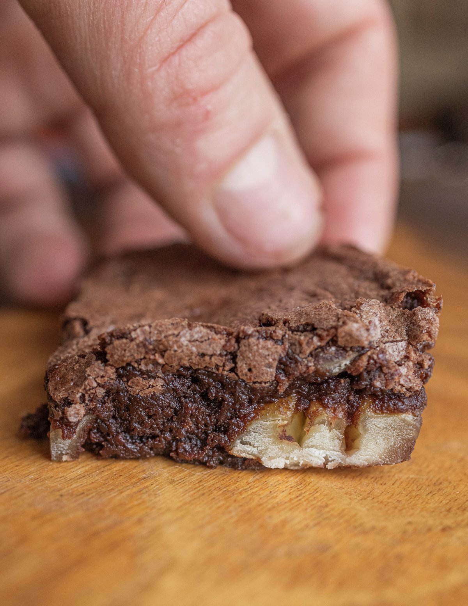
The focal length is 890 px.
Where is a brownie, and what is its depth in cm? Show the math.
Pixel: (245, 362)
Edges: (48, 368), (429, 356)
Apparent size = √((429 − 48)² + (368 − 356)²) = 381 px
True size ≈ 5.1 cm
Distance = focal length × true size ÷ apparent size = 890 × 5.1 ÷ 381 = 11.9 cm
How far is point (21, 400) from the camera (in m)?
0.14
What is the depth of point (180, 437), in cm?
12.0
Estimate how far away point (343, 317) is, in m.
0.11
